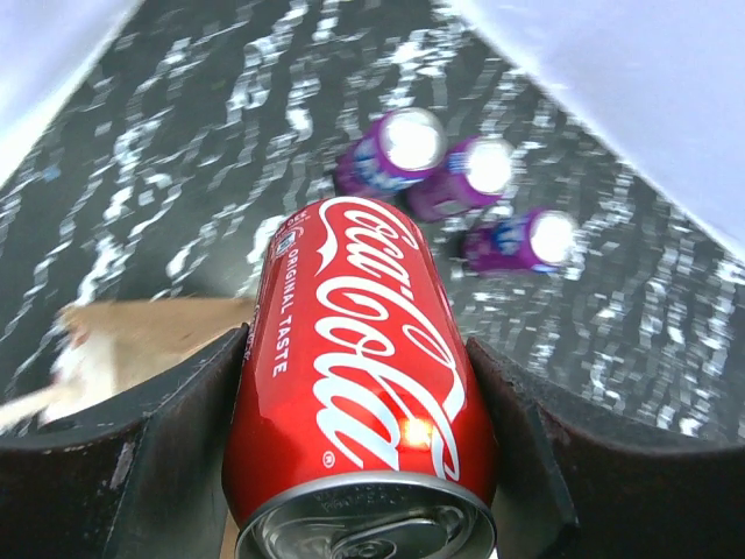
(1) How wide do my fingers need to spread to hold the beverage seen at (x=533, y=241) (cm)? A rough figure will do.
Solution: around 5cm
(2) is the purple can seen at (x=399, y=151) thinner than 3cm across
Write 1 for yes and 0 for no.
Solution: 0
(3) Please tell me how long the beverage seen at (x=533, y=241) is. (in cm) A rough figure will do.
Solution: around 11cm
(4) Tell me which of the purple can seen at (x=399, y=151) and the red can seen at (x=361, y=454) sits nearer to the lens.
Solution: the red can
